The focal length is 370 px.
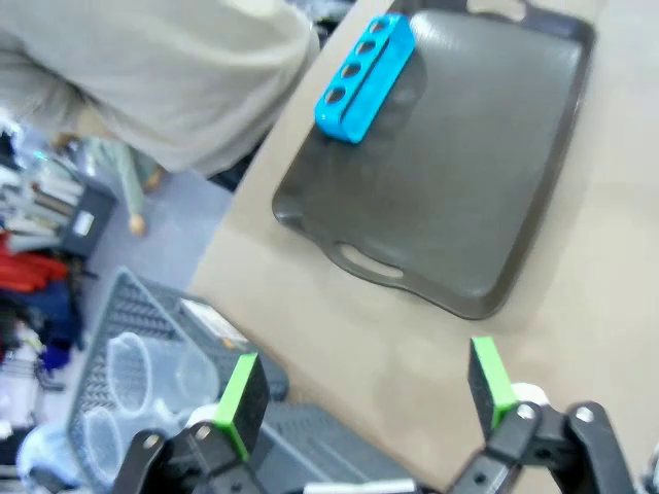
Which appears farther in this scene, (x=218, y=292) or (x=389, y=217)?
(x=218, y=292)

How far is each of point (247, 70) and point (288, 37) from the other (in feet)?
0.326

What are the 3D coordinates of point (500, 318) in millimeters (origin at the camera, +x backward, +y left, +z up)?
(-325, -158, -62)

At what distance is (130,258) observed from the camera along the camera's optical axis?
213.5 cm

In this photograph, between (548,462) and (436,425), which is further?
(436,425)

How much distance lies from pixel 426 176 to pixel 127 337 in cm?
38.0

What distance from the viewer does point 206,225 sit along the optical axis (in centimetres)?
187.8

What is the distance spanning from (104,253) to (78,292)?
0.408 metres

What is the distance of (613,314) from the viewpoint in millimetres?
274

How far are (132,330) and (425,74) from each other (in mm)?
502

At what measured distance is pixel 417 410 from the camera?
1.108ft

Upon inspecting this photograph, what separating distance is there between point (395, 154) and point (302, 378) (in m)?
0.273

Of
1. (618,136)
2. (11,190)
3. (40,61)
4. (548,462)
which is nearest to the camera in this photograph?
(548,462)

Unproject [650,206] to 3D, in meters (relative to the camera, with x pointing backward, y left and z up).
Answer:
(-0.274, -0.316, 0.047)

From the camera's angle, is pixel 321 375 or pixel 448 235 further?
pixel 321 375

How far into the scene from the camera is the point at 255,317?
0.450 meters

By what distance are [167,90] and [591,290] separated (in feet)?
1.873

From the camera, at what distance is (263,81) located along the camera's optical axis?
53.1cm

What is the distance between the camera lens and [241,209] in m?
0.504

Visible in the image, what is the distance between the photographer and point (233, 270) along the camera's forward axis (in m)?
0.484

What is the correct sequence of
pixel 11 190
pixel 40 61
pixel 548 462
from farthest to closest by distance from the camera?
pixel 11 190 → pixel 40 61 → pixel 548 462

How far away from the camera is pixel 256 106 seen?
0.546 m

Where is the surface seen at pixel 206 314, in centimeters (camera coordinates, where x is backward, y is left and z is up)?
(-43.1, 15.2, -7.4)
